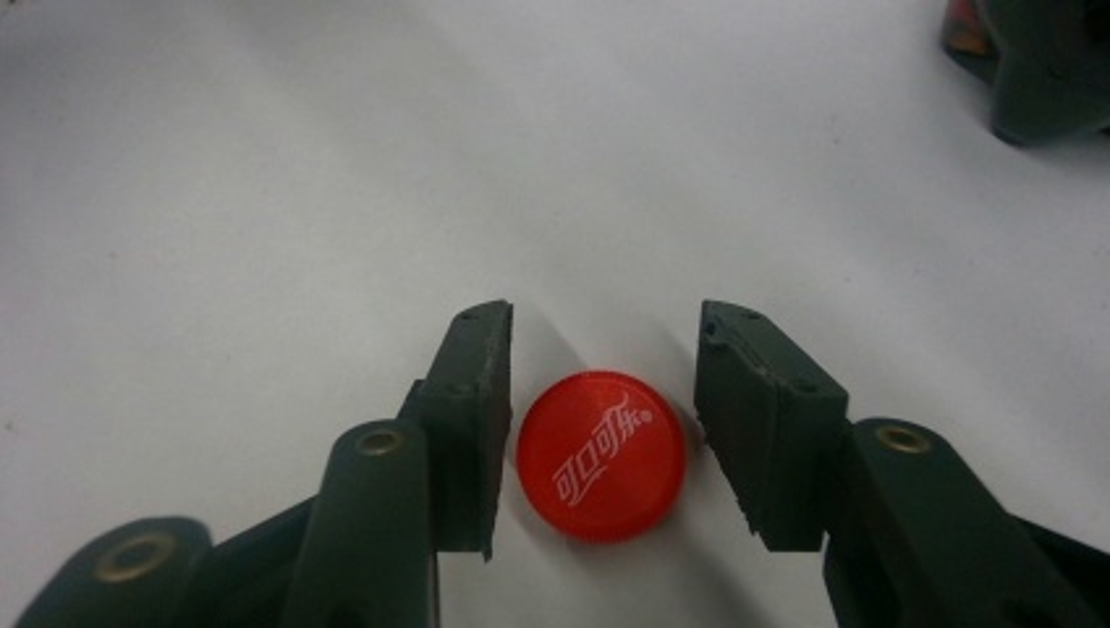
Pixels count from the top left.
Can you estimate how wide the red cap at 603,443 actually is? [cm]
Around 3 cm across.
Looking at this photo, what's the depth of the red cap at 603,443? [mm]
The depth is 87 mm.
